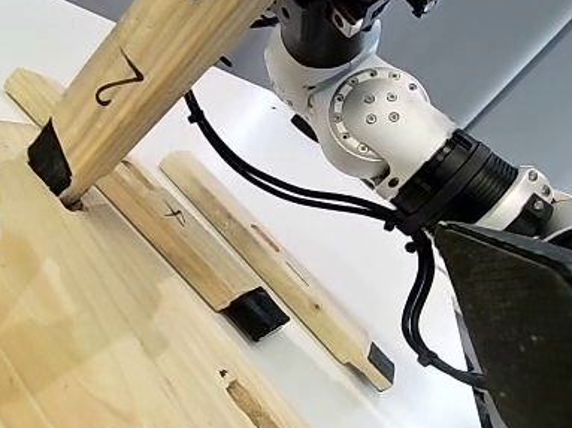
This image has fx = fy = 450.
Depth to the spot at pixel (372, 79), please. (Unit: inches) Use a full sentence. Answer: Relative to the camera, the spot at pixel (372, 79) sits at a depth of 11.6 inches.
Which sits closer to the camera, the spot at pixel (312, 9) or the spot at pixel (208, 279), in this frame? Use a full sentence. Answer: Comparing the spot at pixel (312, 9) with the spot at pixel (208, 279), the nearer to the camera is the spot at pixel (312, 9).
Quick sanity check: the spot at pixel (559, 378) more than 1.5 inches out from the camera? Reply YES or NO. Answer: YES
